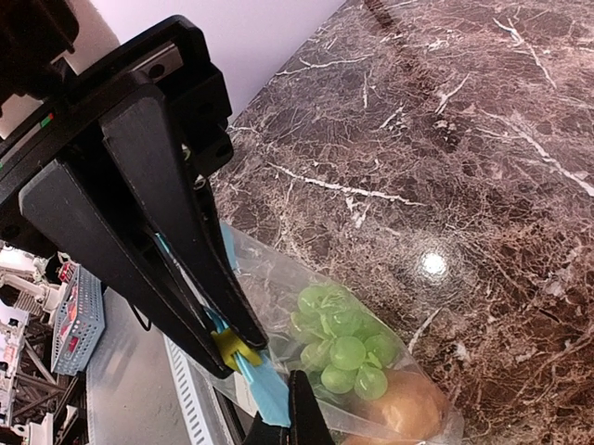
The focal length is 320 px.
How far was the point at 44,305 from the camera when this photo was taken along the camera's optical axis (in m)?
1.020

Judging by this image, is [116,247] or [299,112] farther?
[299,112]

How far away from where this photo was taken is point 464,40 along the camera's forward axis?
0.324m

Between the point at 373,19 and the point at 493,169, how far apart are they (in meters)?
0.437

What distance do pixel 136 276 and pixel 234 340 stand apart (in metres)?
0.032

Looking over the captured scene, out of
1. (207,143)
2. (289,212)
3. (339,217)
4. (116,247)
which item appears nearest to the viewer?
(116,247)

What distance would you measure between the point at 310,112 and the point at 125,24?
0.464 m

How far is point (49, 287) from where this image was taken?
105.7 cm

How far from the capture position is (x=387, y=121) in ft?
1.158

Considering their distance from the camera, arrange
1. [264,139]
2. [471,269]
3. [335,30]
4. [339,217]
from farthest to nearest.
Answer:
[335,30], [264,139], [339,217], [471,269]

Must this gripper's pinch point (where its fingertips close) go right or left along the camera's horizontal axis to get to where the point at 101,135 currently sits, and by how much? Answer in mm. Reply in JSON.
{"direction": "left", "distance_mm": 56}

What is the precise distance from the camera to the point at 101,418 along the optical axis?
0.474 m

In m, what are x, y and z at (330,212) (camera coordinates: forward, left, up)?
(0.346, -0.046, 0.011)

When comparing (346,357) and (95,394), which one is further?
(95,394)

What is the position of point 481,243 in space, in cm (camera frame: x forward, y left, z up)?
(21.6, -15.0, -1.6)

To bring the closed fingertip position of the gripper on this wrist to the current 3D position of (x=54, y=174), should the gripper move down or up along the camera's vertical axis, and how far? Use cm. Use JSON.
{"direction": "up", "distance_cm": 6.5}

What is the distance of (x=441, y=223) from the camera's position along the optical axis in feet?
0.817

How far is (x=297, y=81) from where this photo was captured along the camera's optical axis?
0.575 m

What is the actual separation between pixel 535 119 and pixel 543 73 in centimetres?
6.7

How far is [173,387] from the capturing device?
0.378 metres

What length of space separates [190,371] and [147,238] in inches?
12.91

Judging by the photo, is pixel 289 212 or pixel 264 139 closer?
pixel 289 212

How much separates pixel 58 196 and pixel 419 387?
0.178 meters

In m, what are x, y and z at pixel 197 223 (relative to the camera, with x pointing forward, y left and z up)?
(0.080, 0.023, 0.000)

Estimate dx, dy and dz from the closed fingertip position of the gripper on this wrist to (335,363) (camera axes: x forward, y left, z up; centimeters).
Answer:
(5.3, -2.3, -1.8)

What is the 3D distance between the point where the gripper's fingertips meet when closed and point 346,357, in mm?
63

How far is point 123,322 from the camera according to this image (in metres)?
0.586
